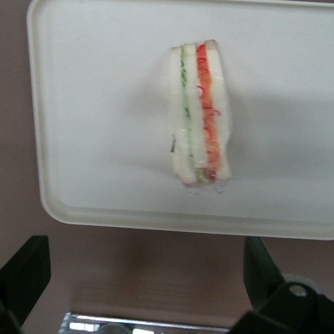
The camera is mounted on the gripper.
Query: Sideways adjustment for the tray at x=78, y=96, in centimeters?
Result: Left: 9.1cm
Query: Sideways adjustment for the sandwich at x=197, y=115, in centimeters?
Result: Right: 3.3cm
Query: State the up/down offset of the tray at x=78, y=96 from the gripper's pointing line in the gripper's frame. Answer in centimeters.
Result: Up: 6.0cm
